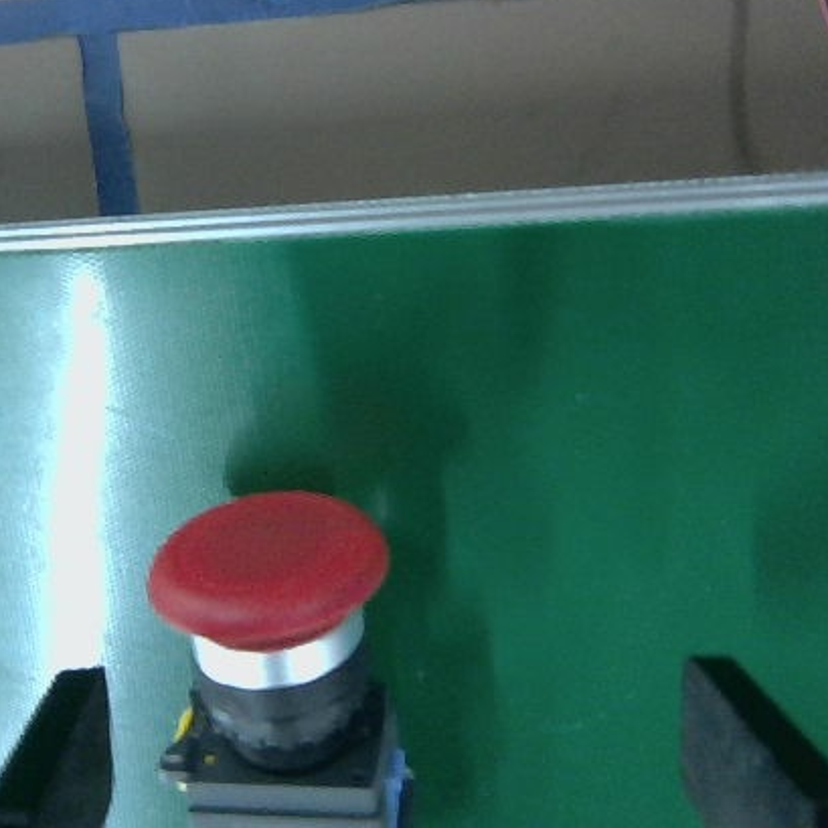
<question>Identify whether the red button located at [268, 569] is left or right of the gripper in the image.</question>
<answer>left</answer>
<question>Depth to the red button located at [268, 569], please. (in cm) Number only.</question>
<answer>14.7</answer>
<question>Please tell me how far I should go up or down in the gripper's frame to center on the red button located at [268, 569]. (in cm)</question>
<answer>up: 2.3</answer>
